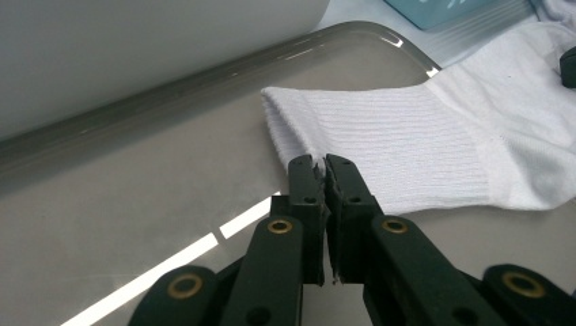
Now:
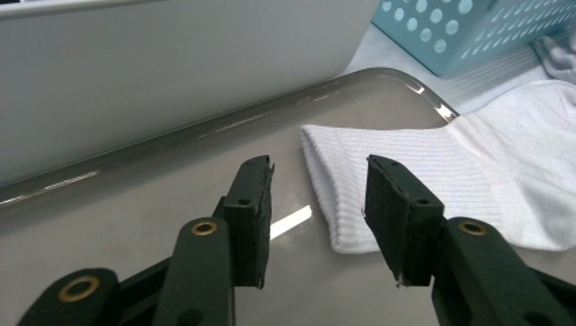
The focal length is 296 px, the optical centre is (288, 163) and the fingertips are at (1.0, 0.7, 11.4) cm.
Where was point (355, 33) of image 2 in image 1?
out of view
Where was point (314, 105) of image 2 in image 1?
[287, 64]
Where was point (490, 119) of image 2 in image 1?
[477, 68]
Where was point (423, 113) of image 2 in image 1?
[404, 69]
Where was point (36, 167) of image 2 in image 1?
out of view
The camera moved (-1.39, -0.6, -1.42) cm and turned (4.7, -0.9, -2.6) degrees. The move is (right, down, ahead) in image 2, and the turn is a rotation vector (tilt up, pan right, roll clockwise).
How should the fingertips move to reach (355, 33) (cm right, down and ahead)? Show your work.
Same point in image 1: out of view, so can't triangulate
Estimated depth ≈ 17.8 cm
Right of the camera = (x − centre x) × depth / focal length = (355 − 288) × 17.8 / 296 = 4.0 cm
Down from the camera = (y − centre y) × depth / focal length = (33 − 163) × 17.8 / 296 = -7.8 cm
Offset = (right, down, depth) − fingertips = (4.0, -7.8, 17.8) − (1.0, 0.7, 11.4) = (3.0, -8.5, 6.4) cm
Between the fingers? no
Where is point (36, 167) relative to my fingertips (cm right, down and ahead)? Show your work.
Same point in image 1: out of view, so can't triangulate
Estimated depth ≈ 12.6 cm
Right of the camera ≈ -10.9 cm
Down from the camera ≈ 0.2 cm
Offset = (right, down, depth) − fingertips = (-10.9, 0.2, 12.6) − (1.0, 0.7, 11.4) = (-11.9, -0.5, 1.2) cm
Between the fingers? no
